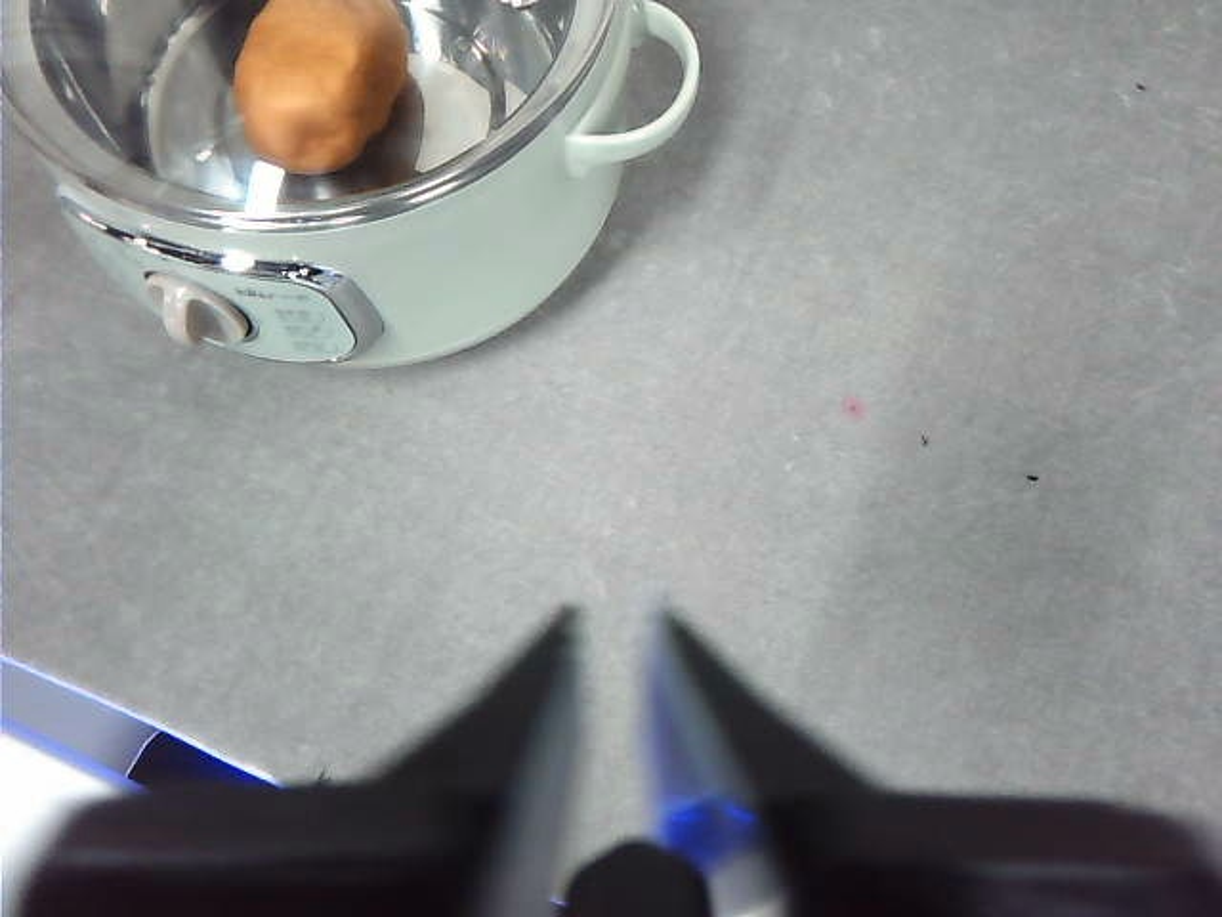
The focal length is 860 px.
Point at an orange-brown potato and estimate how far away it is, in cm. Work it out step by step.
Pixel: (319, 77)
Edges: (235, 86), (403, 86)
Size in pixels = 403 − 235 = 168 px
True size ≈ 6.8 cm
Distance from the camera = focal length × true size ÷ size in pixels = 860 × 6.8 ÷ 168 = 34.8 cm
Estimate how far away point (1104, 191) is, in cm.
46.6
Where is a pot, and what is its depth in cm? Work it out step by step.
Pixel: (405, 256)
Edges: (58, 183), (617, 183)
Size in pixels = 617 − 58 = 559 px
True size ≈ 21.3 cm
Distance from the camera = focal length × true size ÷ size in pixels = 860 × 21.3 ÷ 559 = 32.8 cm
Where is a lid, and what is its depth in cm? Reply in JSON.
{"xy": [117, 85], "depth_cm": 38.5}
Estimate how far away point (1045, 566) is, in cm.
40.5
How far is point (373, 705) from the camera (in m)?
0.376
